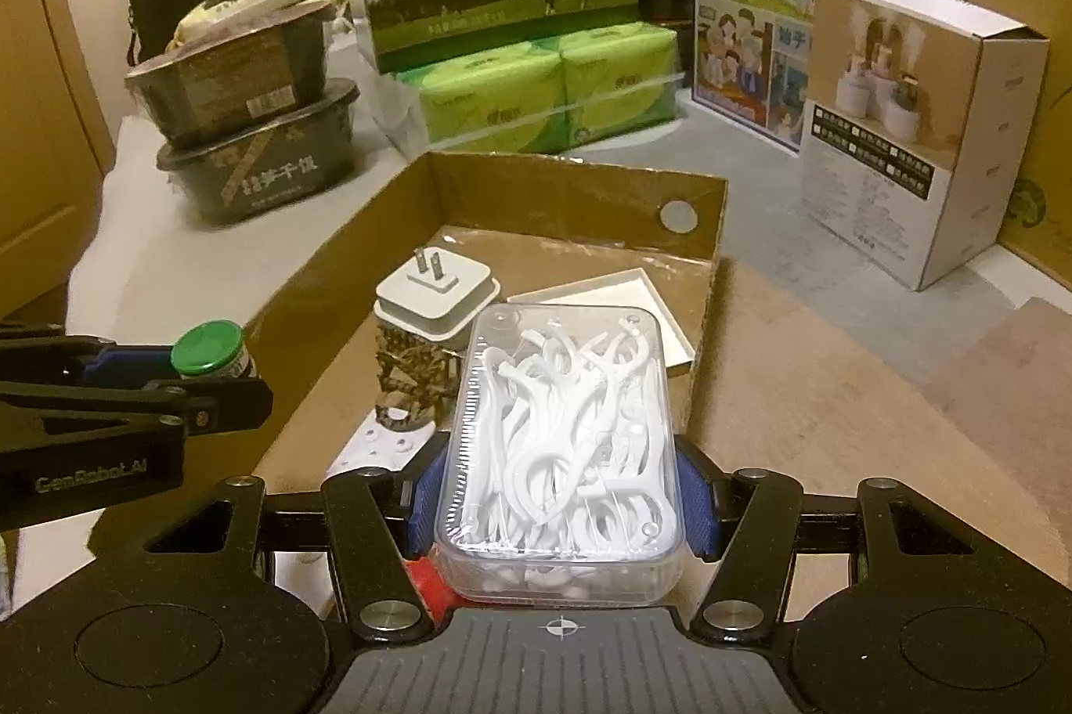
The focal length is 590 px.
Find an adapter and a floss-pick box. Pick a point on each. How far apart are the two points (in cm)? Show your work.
Adapter: at (438, 297), depth ≈ 32.7 cm
Floss-pick box: at (559, 438), depth ≈ 12.6 cm
Gap across the image ≈ 7.7 cm
Depth gap = 32.7 - 12.6 = 20.1 cm
Distance = sqrt(gap across the image^2 + depth gap^2) = sqrt(7.7^2 + 20.1^2) = 21.5 cm
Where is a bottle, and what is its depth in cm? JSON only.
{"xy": [211, 352], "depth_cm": 18.2}
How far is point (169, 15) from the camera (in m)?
1.021
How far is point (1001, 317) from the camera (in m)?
0.320
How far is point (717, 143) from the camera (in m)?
0.523
